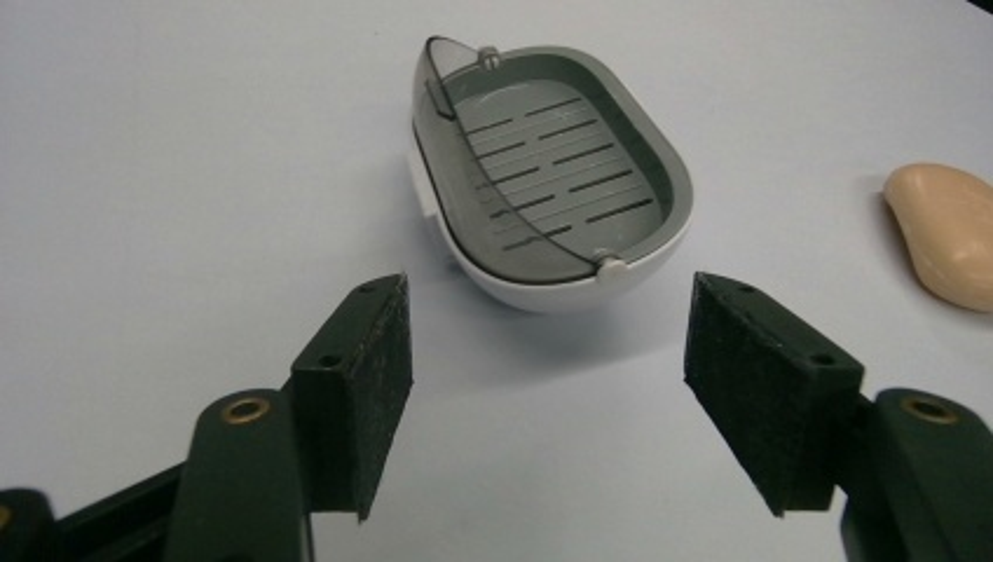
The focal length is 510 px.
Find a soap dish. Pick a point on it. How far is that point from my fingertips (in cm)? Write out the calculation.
Where the fingertips would meet: at (540, 315), depth ≈ 11.4 cm
Soap dish: at (551, 176), depth ≈ 20.0 cm
Forward = object depth − fingertip depth = 20.0 − 11.4 = 8.6 cm
Right of the fingertips ≈ 1.2 cm
Down from the fingertips ≈ -4.8 cm
Total distance = √(forward² + right² + down²) = √(8.6² + 1.2² + (-4.8)²) = 9.9 cm
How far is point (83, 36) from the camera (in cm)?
27.3
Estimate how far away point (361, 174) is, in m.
0.235
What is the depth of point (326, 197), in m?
0.223
